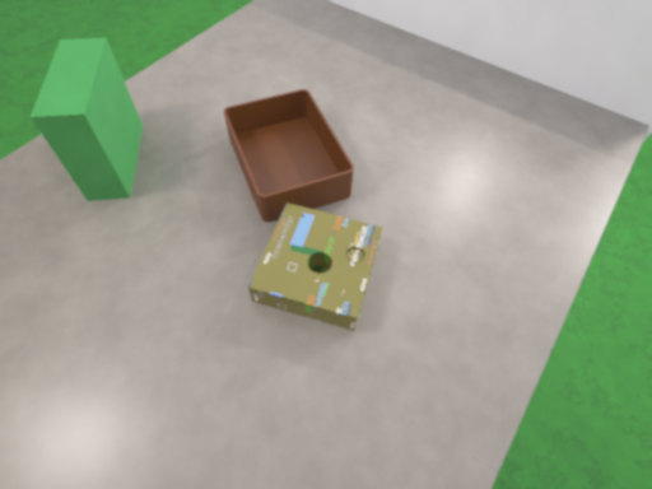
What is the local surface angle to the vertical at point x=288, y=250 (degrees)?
90
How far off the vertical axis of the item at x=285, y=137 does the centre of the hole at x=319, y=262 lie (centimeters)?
24
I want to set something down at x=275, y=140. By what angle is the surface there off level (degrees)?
0
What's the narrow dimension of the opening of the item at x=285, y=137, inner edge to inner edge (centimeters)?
15
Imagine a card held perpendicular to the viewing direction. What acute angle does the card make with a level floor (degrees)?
34
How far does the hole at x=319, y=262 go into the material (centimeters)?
4
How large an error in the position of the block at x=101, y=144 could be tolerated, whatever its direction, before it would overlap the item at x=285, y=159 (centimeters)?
16
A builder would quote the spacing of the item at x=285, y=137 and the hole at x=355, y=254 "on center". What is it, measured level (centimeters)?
24
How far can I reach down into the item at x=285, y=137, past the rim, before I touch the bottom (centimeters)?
6
